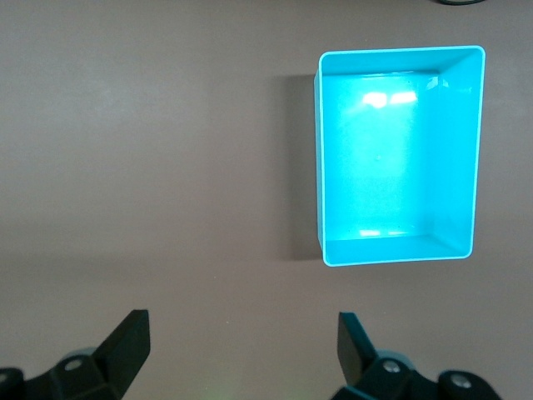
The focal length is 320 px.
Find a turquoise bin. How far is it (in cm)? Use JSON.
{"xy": [398, 110], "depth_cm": 57.6}
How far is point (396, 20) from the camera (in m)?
0.549
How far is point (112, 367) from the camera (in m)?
0.115
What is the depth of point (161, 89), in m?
0.558
